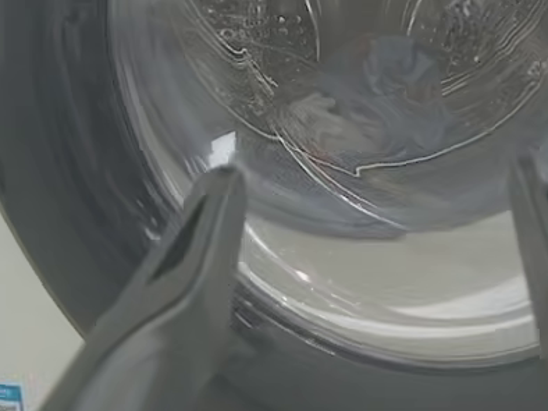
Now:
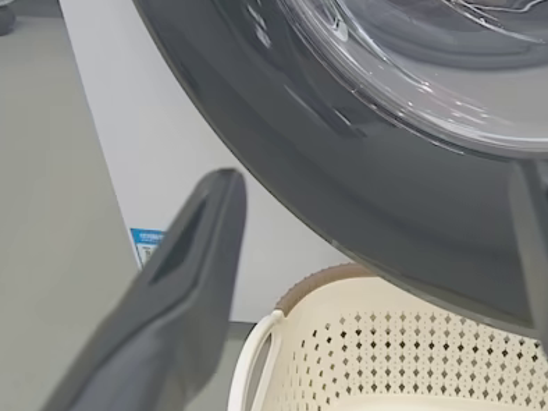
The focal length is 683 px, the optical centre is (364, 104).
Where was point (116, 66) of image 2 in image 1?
out of view
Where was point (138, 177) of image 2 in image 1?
out of view
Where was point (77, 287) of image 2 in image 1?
out of view
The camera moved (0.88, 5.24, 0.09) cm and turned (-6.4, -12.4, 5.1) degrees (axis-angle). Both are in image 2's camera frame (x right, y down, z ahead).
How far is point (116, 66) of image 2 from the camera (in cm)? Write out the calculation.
Same point in image 1: out of view, so can't triangulate
Estimated depth ≈ 45.6 cm
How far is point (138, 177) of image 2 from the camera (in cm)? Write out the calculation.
Same point in image 1: out of view, so can't triangulate
Estimated depth ≈ 52.3 cm
